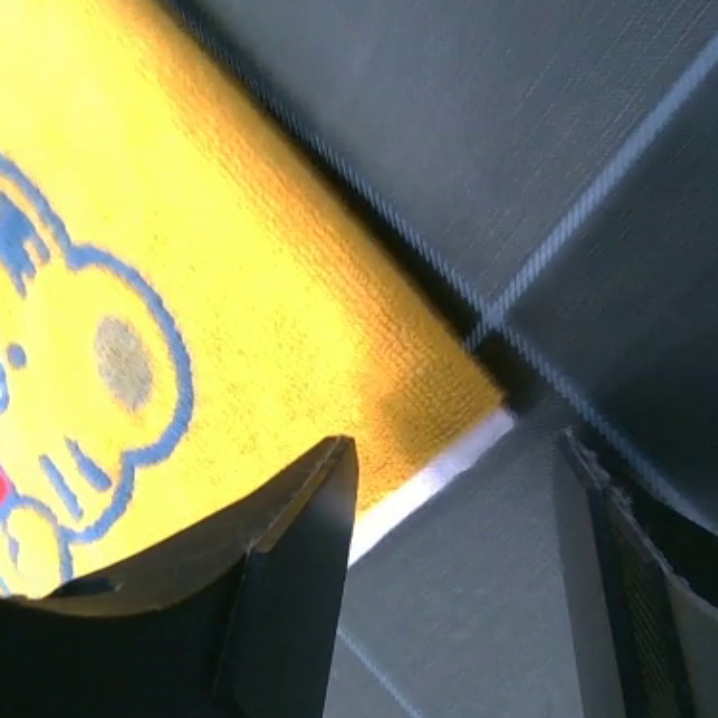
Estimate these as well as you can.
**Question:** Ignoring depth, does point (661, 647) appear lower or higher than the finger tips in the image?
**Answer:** lower

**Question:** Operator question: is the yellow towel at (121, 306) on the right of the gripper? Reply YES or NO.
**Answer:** NO

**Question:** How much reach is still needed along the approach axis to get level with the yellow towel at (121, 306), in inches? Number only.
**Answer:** 2.2

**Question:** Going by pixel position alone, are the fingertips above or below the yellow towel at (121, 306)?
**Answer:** below

